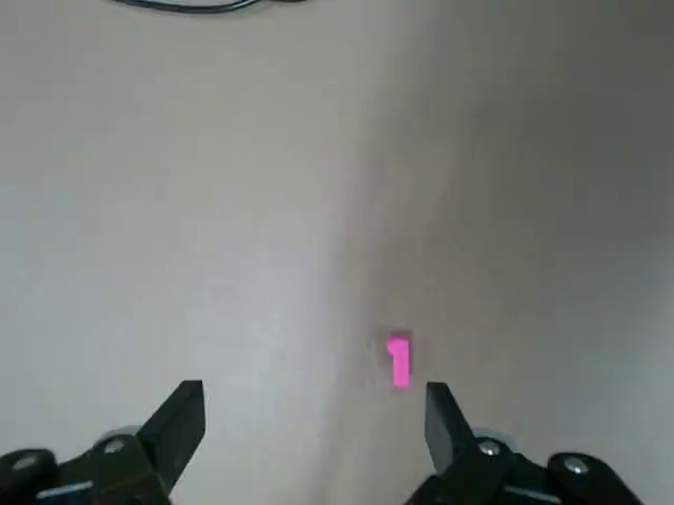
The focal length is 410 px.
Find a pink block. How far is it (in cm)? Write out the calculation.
Location: (398, 341)
Edges: (397, 333), (399, 387)
Apparent span = sqrt((399 - 397)**2 + (387 - 333)**2) = 54 px
True span ~ 4.1 cm
Distance from the camera = focal length * true span / apparent span = 410 * 4.1 / 54 = 31.1 cm
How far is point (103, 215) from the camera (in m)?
0.331
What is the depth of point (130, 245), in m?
0.332
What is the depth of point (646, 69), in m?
0.284
